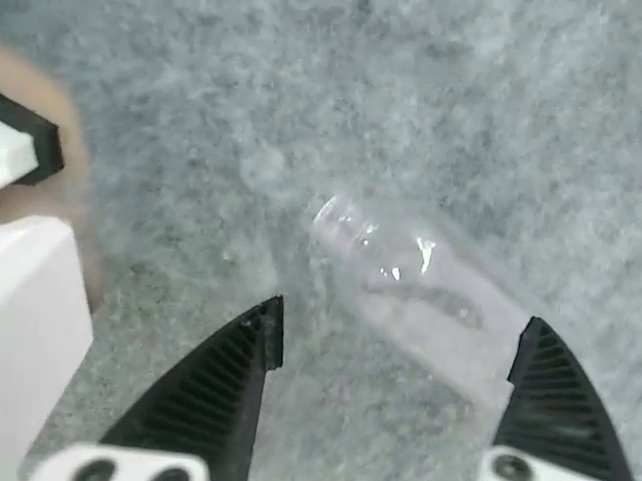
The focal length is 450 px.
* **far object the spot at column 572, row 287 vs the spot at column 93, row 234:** spot at column 572, row 287
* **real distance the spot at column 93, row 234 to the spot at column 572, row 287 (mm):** 179
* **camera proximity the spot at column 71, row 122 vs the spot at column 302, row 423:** spot at column 71, row 122
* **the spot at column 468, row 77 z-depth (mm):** 142
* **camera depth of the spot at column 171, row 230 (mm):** 156
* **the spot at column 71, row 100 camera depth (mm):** 136
